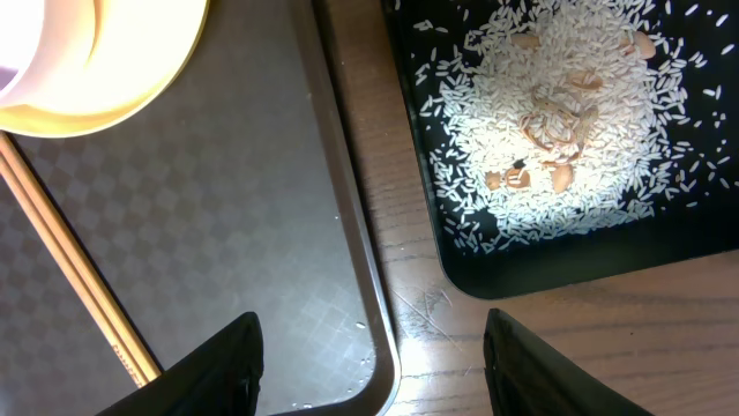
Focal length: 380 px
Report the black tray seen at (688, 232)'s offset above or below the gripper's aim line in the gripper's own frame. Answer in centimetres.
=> In the gripper's own frame, the vertical correction needed to align with the black tray seen at (688, 232) is 2.6 cm down.
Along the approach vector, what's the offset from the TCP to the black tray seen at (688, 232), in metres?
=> That'd be 0.108 m.
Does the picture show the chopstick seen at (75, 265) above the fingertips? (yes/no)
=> Yes.
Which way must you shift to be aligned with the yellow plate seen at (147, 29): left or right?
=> Left, as far as I can tell.
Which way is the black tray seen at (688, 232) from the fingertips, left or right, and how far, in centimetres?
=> My estimate is 17.6 cm to the right.
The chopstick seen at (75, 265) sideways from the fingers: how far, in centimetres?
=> Roughly 18.4 cm to the left for the chopstick seen at (75, 265).
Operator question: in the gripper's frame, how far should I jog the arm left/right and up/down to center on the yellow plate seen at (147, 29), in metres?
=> To center the yellow plate seen at (147, 29) on the tool axis, the gripper moves 0.122 m to the left and 0.075 m up.
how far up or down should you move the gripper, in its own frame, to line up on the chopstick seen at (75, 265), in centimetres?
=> The gripper's vertical error to the chopstick seen at (75, 265), expressed in its own frame, is 6.0 cm down.
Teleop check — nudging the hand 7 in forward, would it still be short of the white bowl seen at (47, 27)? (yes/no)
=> No
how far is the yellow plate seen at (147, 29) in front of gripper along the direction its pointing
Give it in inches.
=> 6.1 in or so.
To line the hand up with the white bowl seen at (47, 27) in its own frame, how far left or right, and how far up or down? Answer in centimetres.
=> To line the gripper up with the white bowl seen at (47, 27) in its own frame, it should move 14.4 cm to the left and 7.5 cm up.
